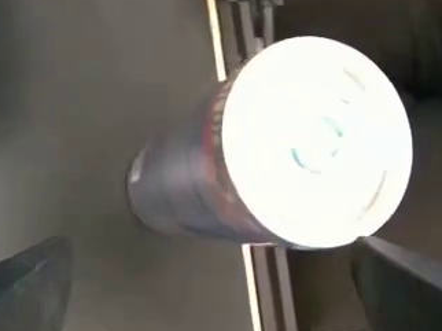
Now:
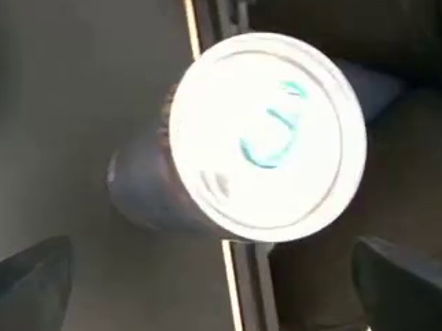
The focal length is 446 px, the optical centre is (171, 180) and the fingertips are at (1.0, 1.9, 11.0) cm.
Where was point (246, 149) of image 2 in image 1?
[295, 153]
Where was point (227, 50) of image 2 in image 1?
[280, 54]
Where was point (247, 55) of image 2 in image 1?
[299, 60]
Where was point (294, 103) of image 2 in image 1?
[342, 110]
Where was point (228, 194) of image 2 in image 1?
[273, 196]
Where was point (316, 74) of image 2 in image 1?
[364, 82]
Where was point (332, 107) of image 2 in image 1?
[379, 114]
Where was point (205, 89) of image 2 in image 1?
[258, 93]
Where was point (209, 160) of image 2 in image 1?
[259, 162]
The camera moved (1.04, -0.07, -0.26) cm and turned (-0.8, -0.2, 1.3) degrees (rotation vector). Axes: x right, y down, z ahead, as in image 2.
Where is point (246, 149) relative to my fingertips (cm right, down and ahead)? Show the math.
In image 1: (295, 153)
Lens distortion: small
Corrected for the turn = (295, 153) rotated by (0.8, 0.2, -1.3) degrees = (296, 144)
Disparity in x = 296 - 246 = 50 px
Pixels from centre = 296 - 171 = 125 px
Depth = (focal length * move right - pixels from centre * move ahead) / disparity = (446 * 1.04 - 125 * (-0.26)) / 50 = (463.84 - (-32.5)) / 50 = 496.34 / 50 = 9.9 cm
Right of the camera = (x - centre x) * depth / focal length = (246 - 171) * 9.9 / 446 = 1.7 cm
Down from the camera = (y - centre y) * depth / focal length = (149 - 180) * 9.9 / 446 = -0.7 cm
From the fingertips = (right, down, depth) - fingertips = (1.7, -0.7, 9.9) - (1.0, 1.9, 11.0) = (0.7, -2.6, -1.1) cm
Between the fingers? no
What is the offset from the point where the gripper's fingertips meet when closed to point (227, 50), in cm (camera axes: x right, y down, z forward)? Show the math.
In image 1: (280, 54)
Lens distortion: small
Corrected for the turn = (280, 54) rotated by (0.8, 0.2, -1.3) degrees = (279, 45)
Disparity in x = 279 - 227 = 52 px
Pixels from centre = 279 - 171 = 108 px
Depth = (focal length * move right - pixels from centre * move ahead) / disparity = (446 * 1.04 - 108 * (-0.26)) / 52 = (463.84 - (-28.08)) / 52 = 491.92 / 52 = 9.5 cm
Right of the camera = (x - centre x) * depth / focal length = (227 - 171) * 9.5 / 446 = 1.2 cm
Down from the camera = (y - centre y) * depth / focal length = (50 - 180) * 9.5 / 446 = -2.8 cm
From the fingertips = (right, down, depth) - fingertips = (1.2, -2.8, 9.5) - (1.0, 1.9, 11.0) = (0.2, -4.7, -1.5) cm
Between the fingers? no
